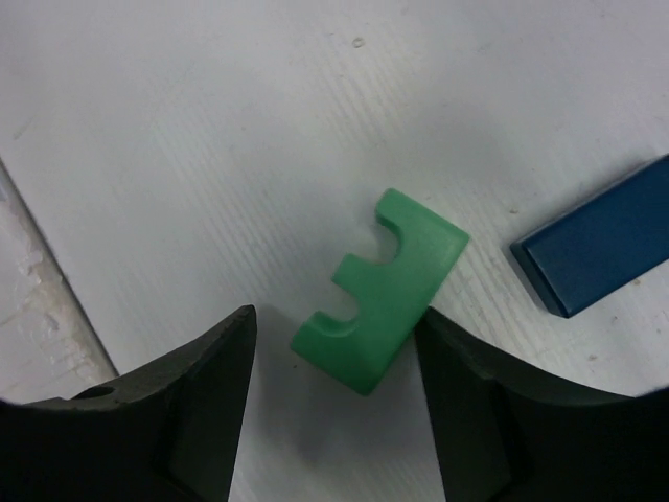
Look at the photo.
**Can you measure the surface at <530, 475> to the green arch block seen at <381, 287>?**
0.076 meters.

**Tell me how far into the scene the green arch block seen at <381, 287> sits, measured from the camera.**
0.135 meters.

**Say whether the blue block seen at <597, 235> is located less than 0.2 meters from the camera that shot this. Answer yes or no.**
Yes.

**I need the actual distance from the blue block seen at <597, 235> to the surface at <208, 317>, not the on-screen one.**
0.141 meters.

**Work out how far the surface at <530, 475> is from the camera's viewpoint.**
0.066 meters.

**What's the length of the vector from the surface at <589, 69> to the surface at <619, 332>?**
0.096 meters.

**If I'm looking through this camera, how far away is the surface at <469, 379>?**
0.092 meters.

